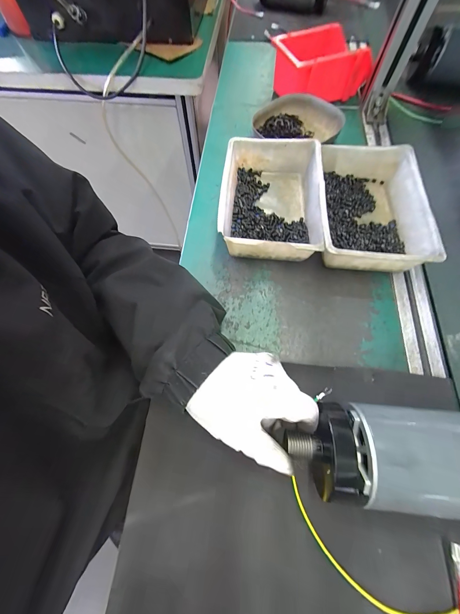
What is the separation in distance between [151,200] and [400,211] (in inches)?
28.07

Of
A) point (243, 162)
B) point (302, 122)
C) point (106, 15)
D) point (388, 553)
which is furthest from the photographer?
point (106, 15)

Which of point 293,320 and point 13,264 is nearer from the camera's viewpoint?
point 13,264

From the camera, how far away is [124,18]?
537mm

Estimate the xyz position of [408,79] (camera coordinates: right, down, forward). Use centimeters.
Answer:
(37.9, -48.3, 51.3)

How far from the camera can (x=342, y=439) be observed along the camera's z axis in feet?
0.686

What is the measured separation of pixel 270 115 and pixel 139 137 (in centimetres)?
39.7

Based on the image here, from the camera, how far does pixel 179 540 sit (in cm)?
23.1

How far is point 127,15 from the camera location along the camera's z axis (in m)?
0.533

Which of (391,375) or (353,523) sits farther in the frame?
(391,375)

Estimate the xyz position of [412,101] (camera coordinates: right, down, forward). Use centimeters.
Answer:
(35.5, -40.1, 47.0)

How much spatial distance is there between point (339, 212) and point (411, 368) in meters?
0.234

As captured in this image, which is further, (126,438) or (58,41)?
(58,41)

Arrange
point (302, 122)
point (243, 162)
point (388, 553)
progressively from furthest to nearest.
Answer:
point (302, 122) → point (243, 162) → point (388, 553)

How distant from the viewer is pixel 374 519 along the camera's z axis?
230mm

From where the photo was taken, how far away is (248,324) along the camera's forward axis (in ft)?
1.045

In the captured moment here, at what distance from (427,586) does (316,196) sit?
1.379 ft

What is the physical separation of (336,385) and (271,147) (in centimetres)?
36.9

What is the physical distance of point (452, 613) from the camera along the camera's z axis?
0.199 meters

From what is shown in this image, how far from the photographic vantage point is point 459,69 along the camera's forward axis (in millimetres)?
458

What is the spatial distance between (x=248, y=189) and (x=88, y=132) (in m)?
0.567

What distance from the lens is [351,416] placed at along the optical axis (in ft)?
0.698

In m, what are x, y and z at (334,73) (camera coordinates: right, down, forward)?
(0.201, -0.449, 0.463)
